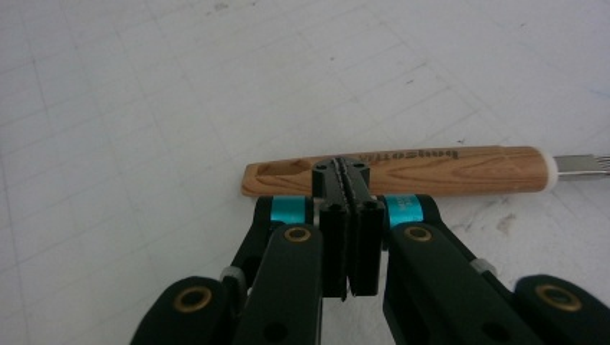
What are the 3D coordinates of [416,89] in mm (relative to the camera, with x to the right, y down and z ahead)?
(59, -43, 163)

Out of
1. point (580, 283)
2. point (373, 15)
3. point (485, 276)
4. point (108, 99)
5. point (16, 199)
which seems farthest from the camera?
point (373, 15)

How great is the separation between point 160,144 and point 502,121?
16.7 centimetres

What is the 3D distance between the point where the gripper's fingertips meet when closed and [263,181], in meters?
0.033

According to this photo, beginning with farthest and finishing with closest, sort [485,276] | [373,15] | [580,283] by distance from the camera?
[373,15]
[580,283]
[485,276]

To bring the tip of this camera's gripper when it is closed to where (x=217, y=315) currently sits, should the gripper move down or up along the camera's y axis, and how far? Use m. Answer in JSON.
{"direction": "down", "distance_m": 0.017}

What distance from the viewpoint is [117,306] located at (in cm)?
11.6

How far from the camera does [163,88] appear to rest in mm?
166

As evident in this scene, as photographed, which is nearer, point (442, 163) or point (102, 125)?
point (442, 163)

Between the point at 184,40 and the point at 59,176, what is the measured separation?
0.098 meters

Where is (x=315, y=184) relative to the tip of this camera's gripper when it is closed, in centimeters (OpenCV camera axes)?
(-0.5, -0.3, -1.5)

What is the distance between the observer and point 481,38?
181 mm

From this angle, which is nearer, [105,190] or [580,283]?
[580,283]

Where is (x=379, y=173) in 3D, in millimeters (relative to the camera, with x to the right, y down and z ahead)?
(29, 0, 121)

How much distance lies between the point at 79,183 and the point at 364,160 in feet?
0.417

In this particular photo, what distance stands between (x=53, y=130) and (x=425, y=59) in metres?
0.198

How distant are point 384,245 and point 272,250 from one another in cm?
3.0

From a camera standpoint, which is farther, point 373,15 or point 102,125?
point 373,15

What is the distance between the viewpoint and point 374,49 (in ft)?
0.583

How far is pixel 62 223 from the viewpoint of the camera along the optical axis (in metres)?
0.132

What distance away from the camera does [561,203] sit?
0.133 meters

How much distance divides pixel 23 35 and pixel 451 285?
256 mm

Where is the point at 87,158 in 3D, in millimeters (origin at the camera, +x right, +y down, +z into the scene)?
(-103, -6, 147)

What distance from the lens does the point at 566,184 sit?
0.450 ft

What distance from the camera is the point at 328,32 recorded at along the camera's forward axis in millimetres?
185

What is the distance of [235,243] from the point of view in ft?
0.416

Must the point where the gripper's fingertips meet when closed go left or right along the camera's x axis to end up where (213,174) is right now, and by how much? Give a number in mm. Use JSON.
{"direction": "left", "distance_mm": 50}
